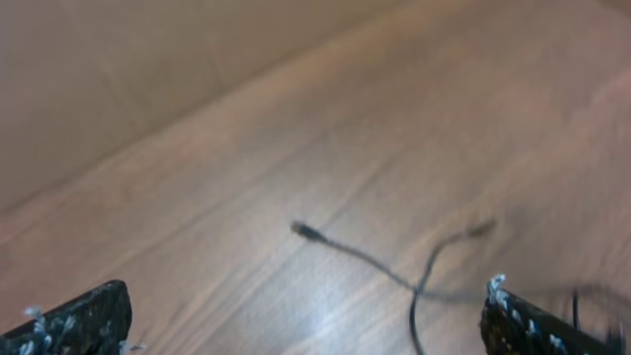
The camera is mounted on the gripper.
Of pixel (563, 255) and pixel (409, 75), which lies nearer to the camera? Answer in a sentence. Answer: The closer one is pixel (563, 255).
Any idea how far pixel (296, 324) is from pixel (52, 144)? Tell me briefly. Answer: Somewhere around 0.393 m.
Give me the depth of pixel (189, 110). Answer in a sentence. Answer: I'd say 0.576 m.
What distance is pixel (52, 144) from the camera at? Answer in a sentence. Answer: That's 0.467 m.
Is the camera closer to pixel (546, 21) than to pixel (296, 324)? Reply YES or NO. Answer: NO
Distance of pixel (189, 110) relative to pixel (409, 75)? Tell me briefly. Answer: 0.377 m
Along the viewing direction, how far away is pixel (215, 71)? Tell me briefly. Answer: Maybe 0.556 m.
